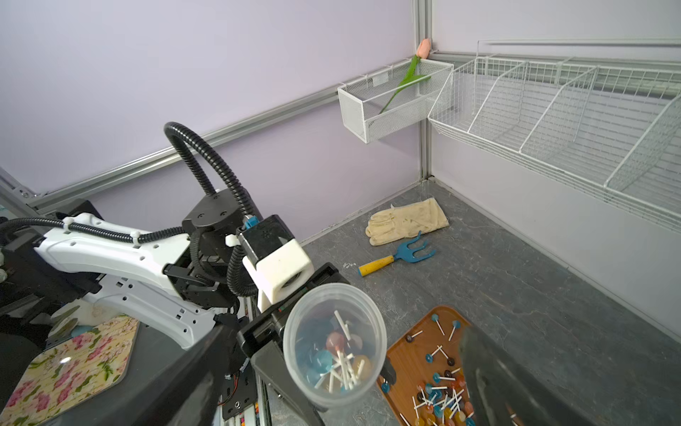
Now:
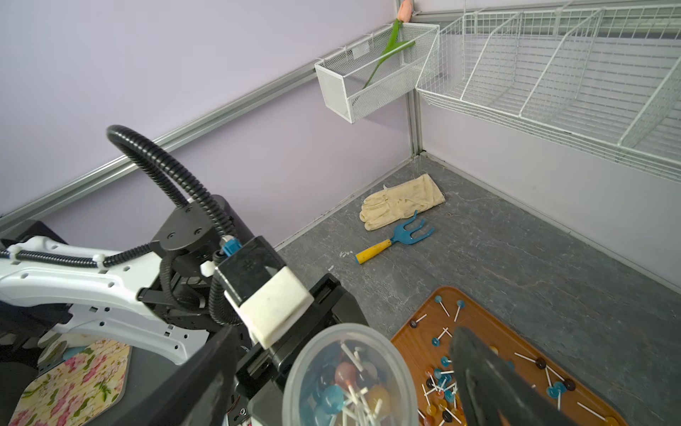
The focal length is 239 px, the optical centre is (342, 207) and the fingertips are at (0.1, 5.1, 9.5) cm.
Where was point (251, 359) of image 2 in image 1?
[256, 325]
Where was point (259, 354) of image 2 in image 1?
[264, 321]
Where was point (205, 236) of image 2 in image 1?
[229, 217]
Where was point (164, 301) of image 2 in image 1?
[185, 276]
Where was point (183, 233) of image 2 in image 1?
[211, 214]
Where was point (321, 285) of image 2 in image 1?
[321, 272]
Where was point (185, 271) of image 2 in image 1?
[209, 247]
